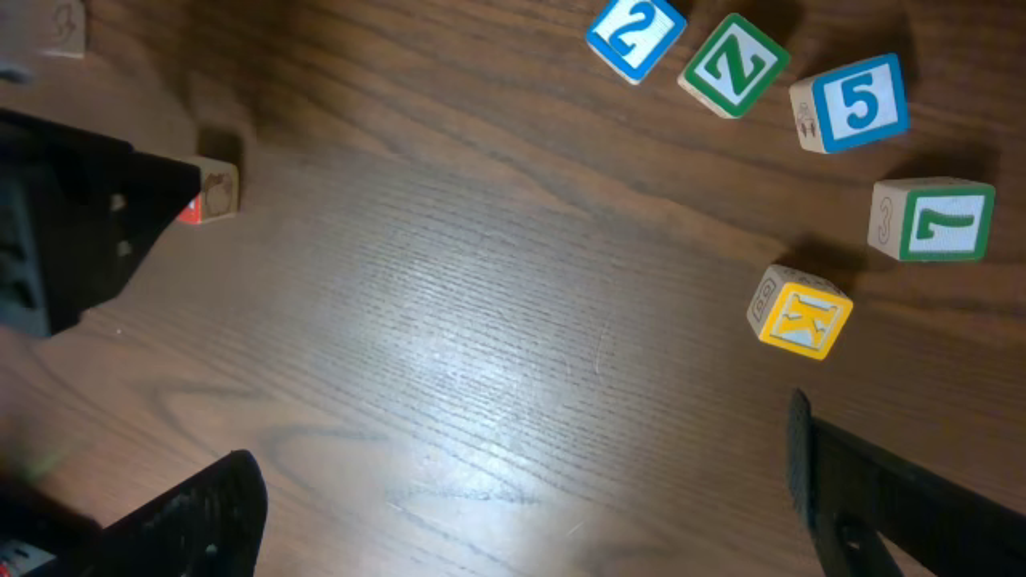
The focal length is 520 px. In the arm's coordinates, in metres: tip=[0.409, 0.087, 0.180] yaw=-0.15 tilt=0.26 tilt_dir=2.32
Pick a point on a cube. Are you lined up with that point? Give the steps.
Cube: pixel (932, 213)
Going straight down, the gripper lands at: (584, 259)
Gap right in the image ≈ 0.139 m
Gap up in the image ≈ 0.033 m
Image right, in the arm's axes = (cos(yaw), sin(yaw)) = (cos(-0.15), sin(-0.15)) = (0.989, -0.149)
Image up, in the arm's axes = (-sin(yaw), cos(yaw)) = (0.149, 0.989)
Move = gap right × image right + gap up × image up = 0.139 × (0.989, -0.149) + 0.033 × (0.149, 0.989) = (0.142, 0.012) m
New position = tip + move = (0.409, 0.087) + (0.142, 0.012) = (0.551, 0.099) m
Distance to move = √(0.142² + 0.012²) = 0.143 m
Lined up (within 0.02 m)? 0.143 ≥ 0.02, so no
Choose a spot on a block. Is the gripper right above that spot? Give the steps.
Block: pixel (799, 310)
Going straight down, the gripper lands at: (584, 259)
Gap right in the image ≈ 0.097 m
Gap up in the image ≈ -0.011 m
Image right, in the arm's axes = (cos(yaw), sin(yaw)) = (cos(-0.15), sin(-0.15)) = (0.989, -0.149)
Image up, in the arm's axes = (-sin(yaw), cos(yaw)) = (0.149, 0.989)
Move = gap right × image right + gap up × image up = 0.097 × (0.989, -0.149) + (-0.011) × (0.149, 0.989) = (0.094, -0.025) m
New position = tip + move = (0.409, 0.087) + (0.094, -0.025) = (0.503, 0.062) m
Distance to move = √(0.094² + (-0.025)²) = 0.097 m
Lined up (within 0.02 m)? 0.097 ≥ 0.02, so no
